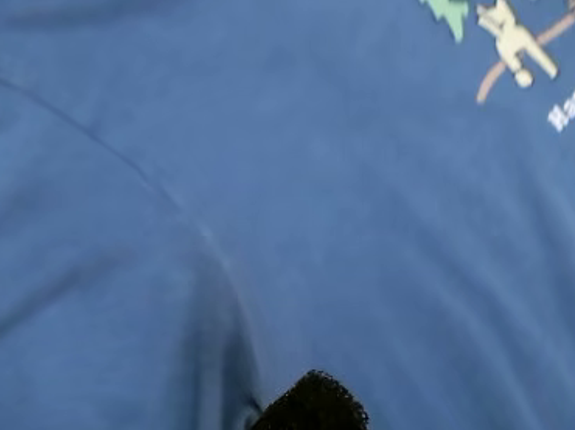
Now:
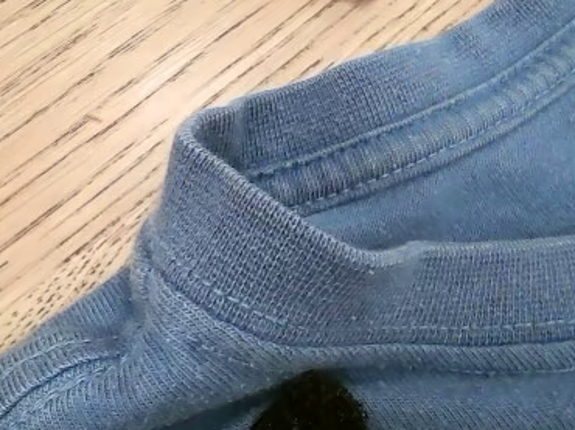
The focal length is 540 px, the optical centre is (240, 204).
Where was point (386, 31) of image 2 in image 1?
out of view
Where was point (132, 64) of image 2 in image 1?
out of view
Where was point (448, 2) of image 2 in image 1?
out of view
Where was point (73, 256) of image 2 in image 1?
out of view
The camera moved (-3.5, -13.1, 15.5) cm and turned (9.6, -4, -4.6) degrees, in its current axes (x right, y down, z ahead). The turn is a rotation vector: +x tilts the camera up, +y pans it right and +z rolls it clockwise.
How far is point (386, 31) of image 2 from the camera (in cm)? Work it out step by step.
Same point in image 1: out of view, so can't triangulate
Depth by eye ~ 9.4 cm
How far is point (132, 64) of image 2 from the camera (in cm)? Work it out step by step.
Same point in image 1: out of view, so can't triangulate
Depth by eye ~ 8.9 cm
